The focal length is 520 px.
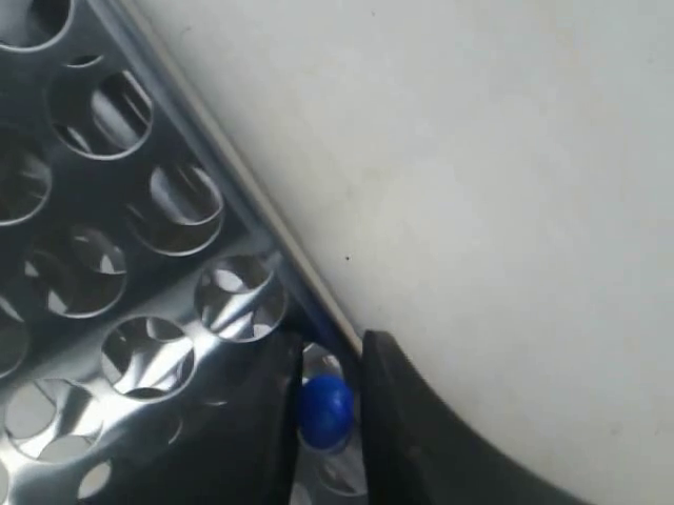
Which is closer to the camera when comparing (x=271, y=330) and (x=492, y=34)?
(x=271, y=330)

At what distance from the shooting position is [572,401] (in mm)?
249

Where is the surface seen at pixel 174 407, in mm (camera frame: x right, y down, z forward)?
(-40, 43, 128)

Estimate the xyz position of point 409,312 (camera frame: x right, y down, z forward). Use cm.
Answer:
(3.2, 3.6, 22.8)

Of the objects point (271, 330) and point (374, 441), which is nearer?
point (374, 441)

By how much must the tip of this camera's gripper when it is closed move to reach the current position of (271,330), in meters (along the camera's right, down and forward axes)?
(-0.015, -0.008, 0.007)

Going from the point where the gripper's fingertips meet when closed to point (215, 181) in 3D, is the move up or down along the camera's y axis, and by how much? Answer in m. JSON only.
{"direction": "up", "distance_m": 0.044}

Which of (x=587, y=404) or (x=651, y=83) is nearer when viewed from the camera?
(x=651, y=83)

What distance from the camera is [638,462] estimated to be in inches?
10.32

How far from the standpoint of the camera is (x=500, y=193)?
0.738ft

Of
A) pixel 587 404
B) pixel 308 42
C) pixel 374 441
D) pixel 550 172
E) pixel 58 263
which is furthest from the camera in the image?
pixel 587 404

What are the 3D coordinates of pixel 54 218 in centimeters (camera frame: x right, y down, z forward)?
(-6.3, -0.3, 11.7)

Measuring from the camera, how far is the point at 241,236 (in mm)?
124

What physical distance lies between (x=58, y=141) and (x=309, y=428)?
8.2 cm

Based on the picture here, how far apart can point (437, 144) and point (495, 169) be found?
28mm

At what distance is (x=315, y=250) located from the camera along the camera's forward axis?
0.708 feet

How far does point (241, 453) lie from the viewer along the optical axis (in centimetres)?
7.0

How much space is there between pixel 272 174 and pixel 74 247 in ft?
0.324

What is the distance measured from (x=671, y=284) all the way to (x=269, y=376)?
0.229 meters

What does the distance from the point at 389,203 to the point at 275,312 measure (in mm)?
103

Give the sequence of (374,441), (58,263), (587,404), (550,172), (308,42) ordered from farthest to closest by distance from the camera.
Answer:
1. (587,404)
2. (550,172)
3. (308,42)
4. (58,263)
5. (374,441)

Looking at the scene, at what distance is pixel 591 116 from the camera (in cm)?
22.5

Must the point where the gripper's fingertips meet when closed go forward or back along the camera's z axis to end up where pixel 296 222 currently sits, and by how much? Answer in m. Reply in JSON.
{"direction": "forward", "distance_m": 0.092}

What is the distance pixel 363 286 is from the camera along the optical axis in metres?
0.222

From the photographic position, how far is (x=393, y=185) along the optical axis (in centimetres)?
21.7

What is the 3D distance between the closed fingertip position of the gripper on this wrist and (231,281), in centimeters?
3.2

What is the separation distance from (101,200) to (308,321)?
5.5 cm
